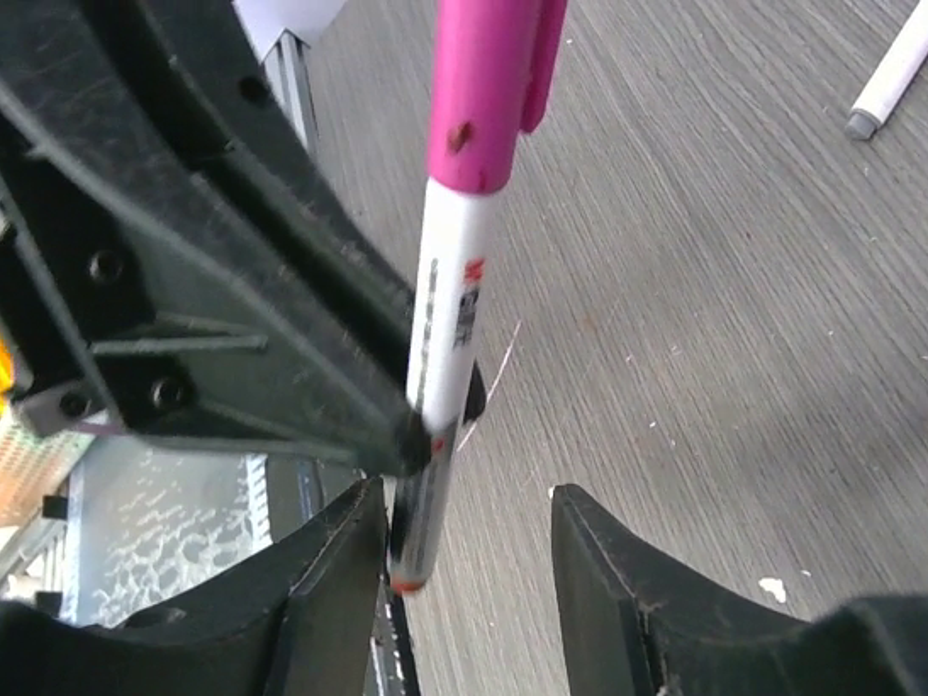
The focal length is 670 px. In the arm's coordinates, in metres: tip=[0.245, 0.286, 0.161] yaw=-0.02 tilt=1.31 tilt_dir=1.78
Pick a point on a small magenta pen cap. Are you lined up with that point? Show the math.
Small magenta pen cap: at (497, 46)
Spot straight below the gripper: (466, 494)
Offset right in the picture: about 0.062 m
Offset up in the picture: about 0.026 m
Picture right, in the arm's axes = (cos(yaw), sin(yaw)) = (cos(-0.02), sin(-0.02)) = (1.000, -0.020)
Picture up, in the arm's axes = (-sin(yaw), cos(yaw)) = (0.020, 1.000)
Move = offset right * picture right + offset up * picture up = 0.062 * (1.000, -0.020) + 0.026 * (0.020, 1.000) = (0.063, 0.025) m
New position = tip + move = (0.245, 0.286) + (0.063, 0.025) = (0.308, 0.311) m
Length of the move = sqrt(0.063^2 + 0.025^2) = 0.068 m
Lined up (within 0.02 m)? 0.068 >= 0.02, so no
